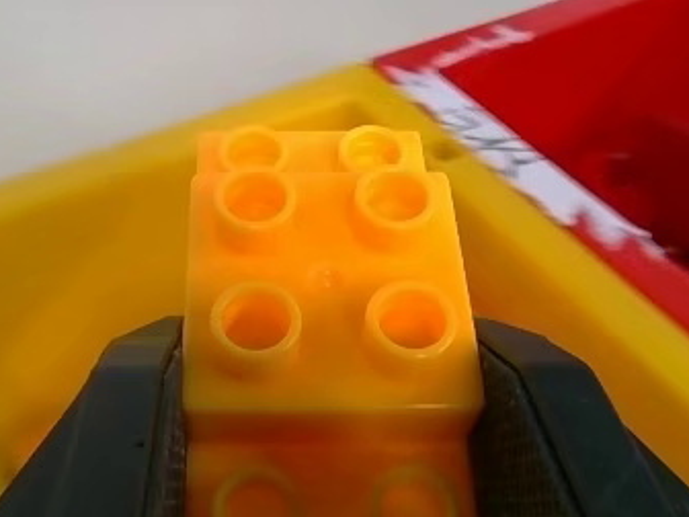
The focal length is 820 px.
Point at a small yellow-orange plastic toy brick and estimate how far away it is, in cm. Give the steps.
Position in the image: (335, 343)
Edges: (185, 371), (478, 368)
Size in the image = √((478 - 185)² + (371 - 368)²) = 293 px
True size ≈ 3.2 cm
Distance = focal length · true size / size in the image = 820 · 3.2 / 293 = 9.0 cm
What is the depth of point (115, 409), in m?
0.075
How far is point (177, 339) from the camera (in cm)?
9.4
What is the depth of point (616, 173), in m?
0.226
